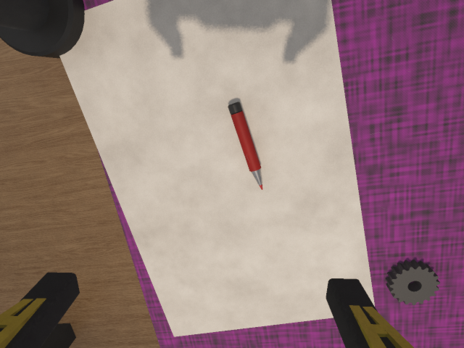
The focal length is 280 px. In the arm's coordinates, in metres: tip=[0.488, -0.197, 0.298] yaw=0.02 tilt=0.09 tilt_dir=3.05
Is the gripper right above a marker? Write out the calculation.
Marker: pixel (246, 141)
Going straight down, the gripper lands at: (243, 145)
Offset right in the image ≈ 0.003 m
Offset up in the image ≈ 0.005 m
Image right, in the arm's axes = (cos(yaw), sin(yaw)) = (cos(0.02), sin(0.02)) = (1.000, 0.020)
Image up, in the arm's axes = (-sin(yaw), cos(yaw)) = (-0.020, 1.000)
Move = offset right × image right + offset up × image up = 0.003 × (1.000, 0.020) + 0.005 × (-0.020, 1.000) = (0.003, 0.005) m
Target = tip + move = (0.488, -0.197) + (0.003, 0.005) = (0.491, -0.192) m
Distance to move = √(0.003² + 0.005²) = 0.006 m
Lined up (within 0.02 m)? 0.006 < 0.02, so yes
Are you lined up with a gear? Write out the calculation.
Gear: pixel (415, 288)
Going straight down, the gripper lands at: (243, 145)
Offset right in the image ≈ 0.201 m
Offset up in the image ≈ -0.160 m
Image right, in the arm's axes = (cos(yaw), sin(yaw)) = (cos(0.02), sin(0.02)) = (1.000, 0.020)
Image up, in the arm's axes = (-sin(yaw), cos(yaw)) = (-0.020, 1.000)
Move = offset right × image right + offset up × image up = 0.201 × (1.000, 0.020) + (-0.160) × (-0.020, 1.000) = (0.204, -0.156) m
Target = tip + move = (0.488, -0.197) + (0.204, -0.156) = (0.692, -0.353) m
Distance to move = √(0.204² + (-0.156)²) = 0.257 m
Lined up (within 0.02 m)? 0.257 ≥ 0.02, so no
